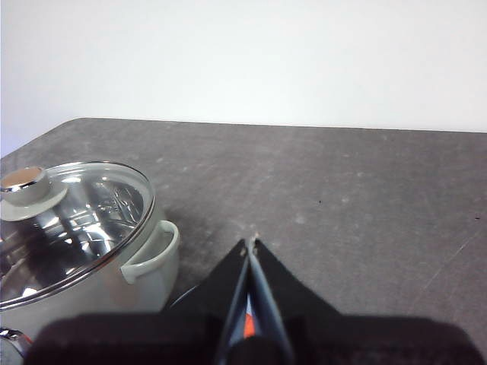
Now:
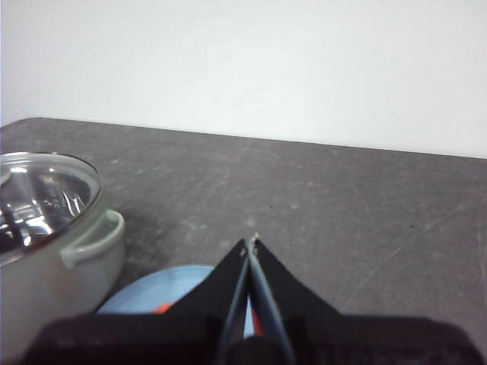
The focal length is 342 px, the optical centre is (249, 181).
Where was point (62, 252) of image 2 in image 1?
[122, 267]
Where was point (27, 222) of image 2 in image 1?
[84, 229]
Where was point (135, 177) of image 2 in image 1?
[180, 175]
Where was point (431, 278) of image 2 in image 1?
out of view
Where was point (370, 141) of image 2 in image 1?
[423, 122]
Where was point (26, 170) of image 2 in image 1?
[79, 179]
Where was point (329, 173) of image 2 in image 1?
[379, 161]
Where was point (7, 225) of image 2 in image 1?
[66, 233]
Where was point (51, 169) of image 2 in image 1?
[104, 178]
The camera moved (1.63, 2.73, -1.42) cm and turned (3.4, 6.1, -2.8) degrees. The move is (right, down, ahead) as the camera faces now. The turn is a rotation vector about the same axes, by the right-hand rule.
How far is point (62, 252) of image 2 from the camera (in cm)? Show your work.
In image 1: (122, 267)
Lens distortion: small
Corrected for the turn = (122, 267) rotated by (-3.4, -6.1, 2.8) degrees = (71, 286)
Disparity in y = 286 - 252 = 34 px
Pixels from centre = 286 - 181 = 105 px
Depth = (focal length * move down - pixels from centre * move ahead) / disparity = (342 * 2.73 - 105 * (-1.42)) / 34 = (933.66 - (-149.1)) / 34 = 1082.76 / 34 = 31.8 cm
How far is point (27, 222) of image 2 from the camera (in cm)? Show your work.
In image 1: (84, 229)
Lens distortion: small
Corrected for the turn = (84, 229) rotated by (-3.4, -6.1, 2.8) degrees = (32, 244)
Disparity in y = 244 - 222 = 22 px
Pixels from centre = 244 - 181 = 63 px
Depth = (focal length * move down - pixels from centre * move ahead) / disparity = (342 * 2.73 - 63 * (-1.42)) / 22 = (933.66 - (-89.46)) / 22 = 1023.12 / 22 = 46.5 cm
